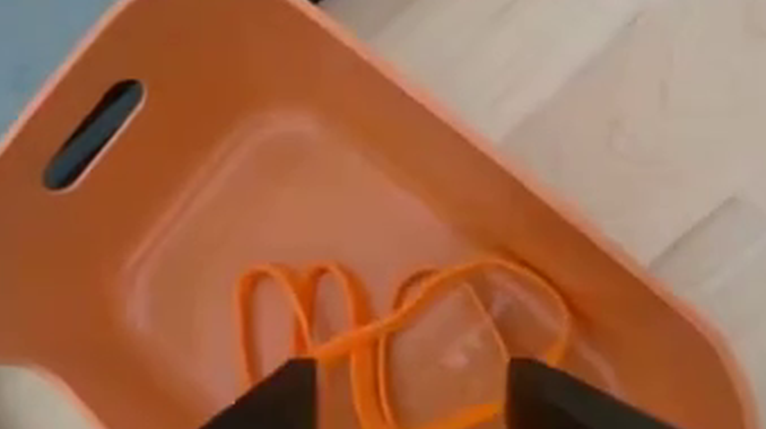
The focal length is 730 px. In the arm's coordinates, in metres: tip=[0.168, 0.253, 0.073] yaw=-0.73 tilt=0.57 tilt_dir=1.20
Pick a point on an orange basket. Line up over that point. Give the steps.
Orange basket: at (30, 247)
Going straight down, the gripper lands at: (460, 405)
Error right in the image ≈ -0.096 m
Error up in the image ≈ 0.036 m
Image right, in the arm's axes = (cos(yaw), sin(yaw)) = (cos(-0.73), sin(-0.73)) = (0.745, -0.667)
Image up, in the arm's axes = (-sin(yaw), cos(yaw)) = (0.667, 0.745)
Move = error right × image right + error up × image up = -0.096 × (0.745, -0.667) + 0.036 × (0.667, 0.745) = (-0.048, 0.091) m
Target = tip + move = (0.168, 0.253) + (-0.048, 0.091) = (0.120, 0.344) m
Length of the move = √((-0.048)² + 0.091²) = 0.103 m
Lined up already (within 0.02 m)? 0.103 ≥ 0.02, so no
